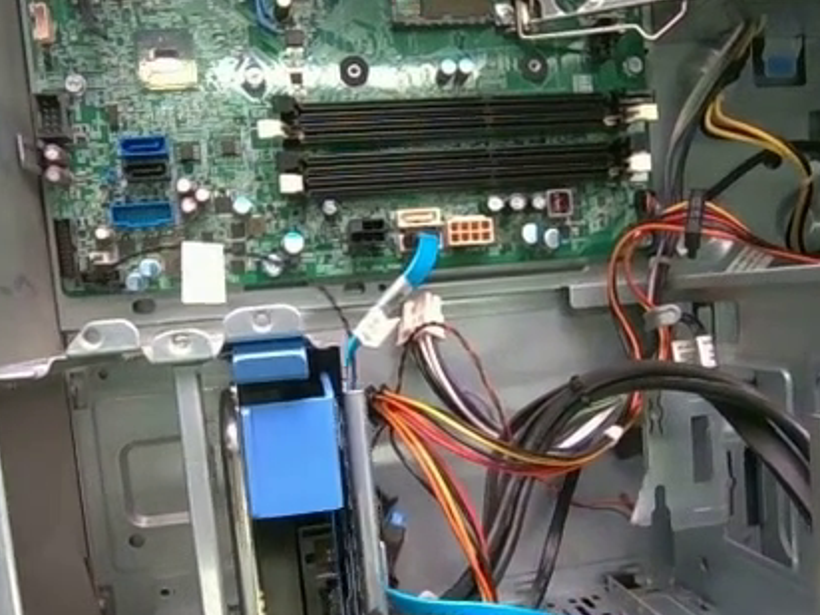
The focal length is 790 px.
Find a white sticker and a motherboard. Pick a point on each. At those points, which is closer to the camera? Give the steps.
White sticker: at (200, 257), depth ≈ 26.2 cm
Motherboard: at (293, 78), depth ≈ 31.1 cm
Depths: 26.2 < 31.1
Closer: white sticker
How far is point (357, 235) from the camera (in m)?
0.312
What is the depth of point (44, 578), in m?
0.253
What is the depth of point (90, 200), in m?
0.300
